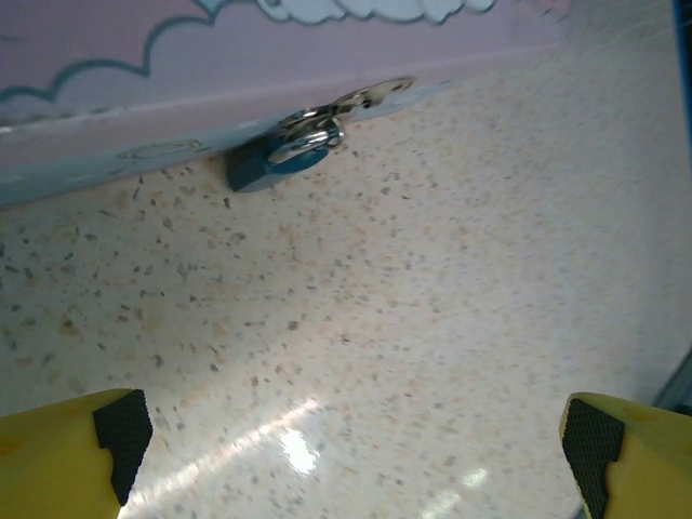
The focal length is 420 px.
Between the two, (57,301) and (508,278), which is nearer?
(57,301)

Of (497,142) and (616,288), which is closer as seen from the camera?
(497,142)

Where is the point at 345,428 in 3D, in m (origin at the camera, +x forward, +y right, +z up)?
(0.163, 0.000, -0.066)

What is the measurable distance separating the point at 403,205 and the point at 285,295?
0.071 m

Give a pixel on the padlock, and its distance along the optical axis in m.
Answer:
[271,164], 0.119 m

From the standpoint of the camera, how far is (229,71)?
6.1 centimetres

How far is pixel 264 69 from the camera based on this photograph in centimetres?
6.4

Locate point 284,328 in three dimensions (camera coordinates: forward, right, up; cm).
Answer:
(14.9, -2.2, -2.4)

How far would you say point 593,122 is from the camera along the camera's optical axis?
0.317m

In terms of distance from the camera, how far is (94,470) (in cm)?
7.6

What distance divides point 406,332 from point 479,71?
0.112 meters

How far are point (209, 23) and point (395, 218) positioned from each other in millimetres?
133

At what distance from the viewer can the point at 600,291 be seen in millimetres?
311

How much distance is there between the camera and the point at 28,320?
0.343 feet

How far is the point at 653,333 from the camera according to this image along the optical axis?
0.377 meters

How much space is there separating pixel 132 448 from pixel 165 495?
4.5 centimetres

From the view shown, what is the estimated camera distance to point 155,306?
0.404 feet

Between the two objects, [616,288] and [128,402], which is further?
[616,288]
